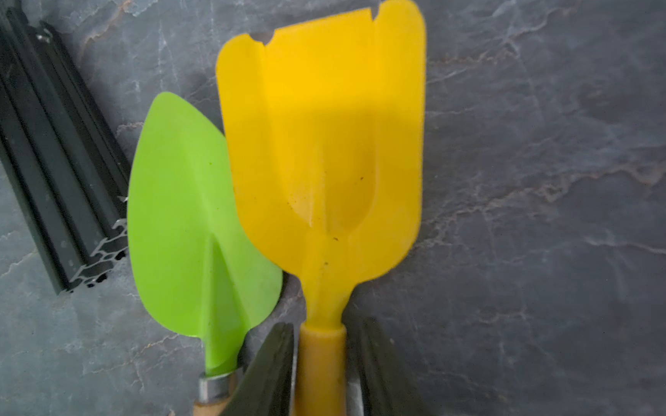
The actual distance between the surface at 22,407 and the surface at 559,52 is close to 341 millimeters.
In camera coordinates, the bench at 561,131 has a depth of 84 millimeters.
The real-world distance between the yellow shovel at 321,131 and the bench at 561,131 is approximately 78 millimeters.
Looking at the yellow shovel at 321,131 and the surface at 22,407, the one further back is the surface at 22,407.
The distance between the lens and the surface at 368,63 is 86 millimeters.
